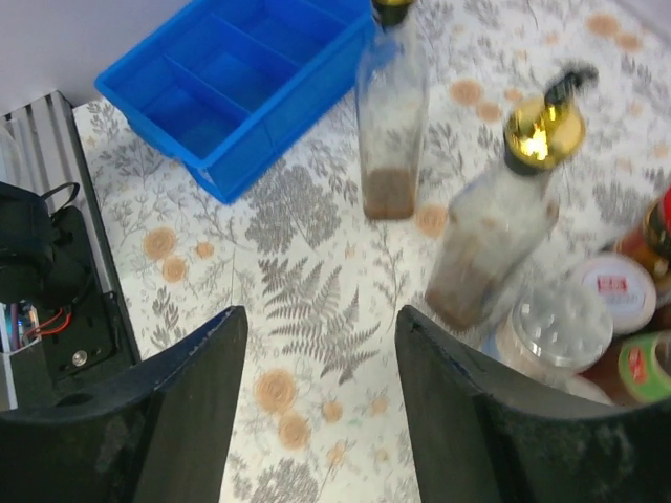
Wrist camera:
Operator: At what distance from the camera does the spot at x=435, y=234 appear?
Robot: Roughly 482 millimetres.
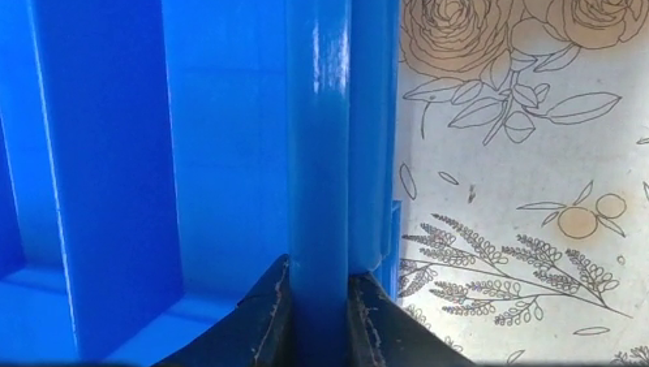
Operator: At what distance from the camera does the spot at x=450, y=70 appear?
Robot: Roughly 180 millimetres.
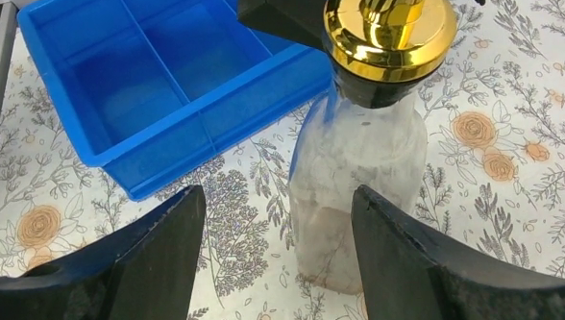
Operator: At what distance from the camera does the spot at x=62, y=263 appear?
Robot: Roughly 81 millimetres.
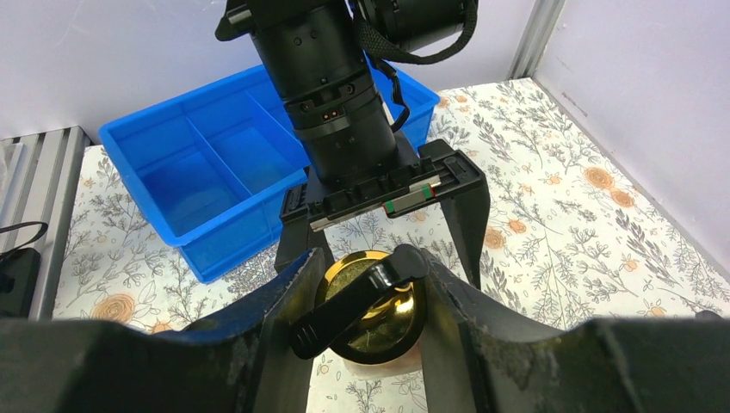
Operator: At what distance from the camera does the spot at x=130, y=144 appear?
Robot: Roughly 422 millimetres.
